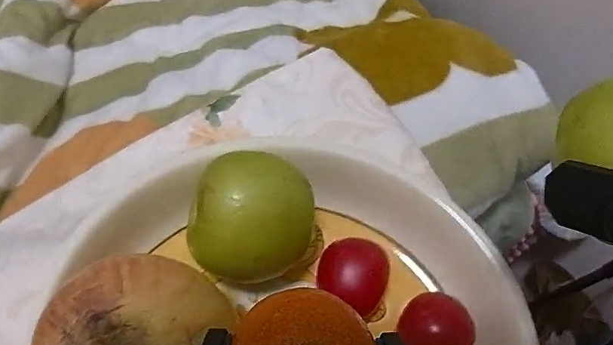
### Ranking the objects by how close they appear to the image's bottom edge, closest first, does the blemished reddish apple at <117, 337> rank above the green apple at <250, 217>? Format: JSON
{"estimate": "yes"}

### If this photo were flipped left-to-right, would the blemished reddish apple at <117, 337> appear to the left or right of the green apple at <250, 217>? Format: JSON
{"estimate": "right"}

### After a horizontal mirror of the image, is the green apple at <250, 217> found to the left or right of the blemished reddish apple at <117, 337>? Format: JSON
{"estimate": "left"}

